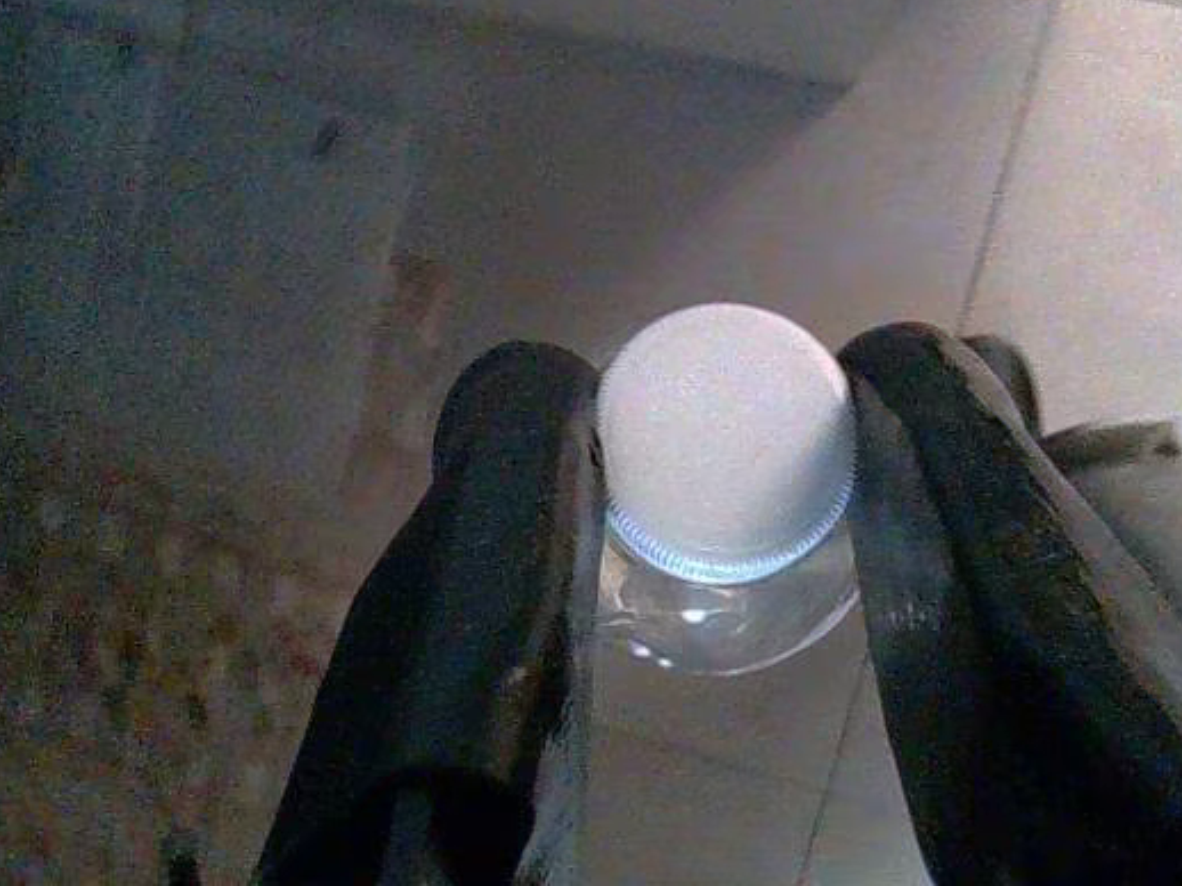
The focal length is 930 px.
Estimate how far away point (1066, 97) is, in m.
0.603
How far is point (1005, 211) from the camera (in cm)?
62.0
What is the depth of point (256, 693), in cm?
74.3
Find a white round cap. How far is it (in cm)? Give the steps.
Location: (724, 400)
Edges: (726, 304), (726, 583)
Size in the image = 583 - 304 = 279 px
True size ≈ 2.9 cm
Distance from the camera = focal length * true size / size in the image = 930 * 2.9 / 279 = 9.7 cm
